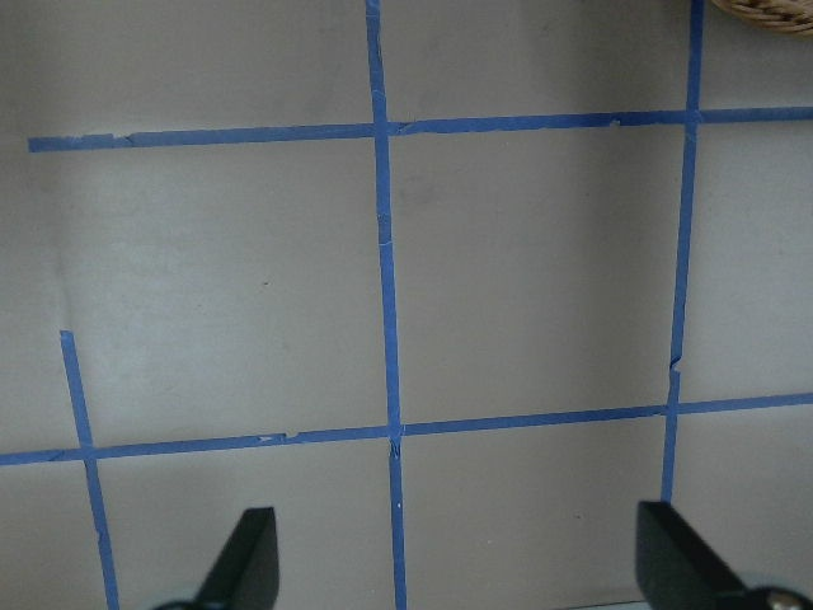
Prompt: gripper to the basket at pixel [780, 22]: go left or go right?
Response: right

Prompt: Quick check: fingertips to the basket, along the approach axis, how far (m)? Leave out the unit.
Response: 0.227

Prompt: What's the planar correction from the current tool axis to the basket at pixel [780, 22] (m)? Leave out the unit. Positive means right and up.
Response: (0.216, 0.212)

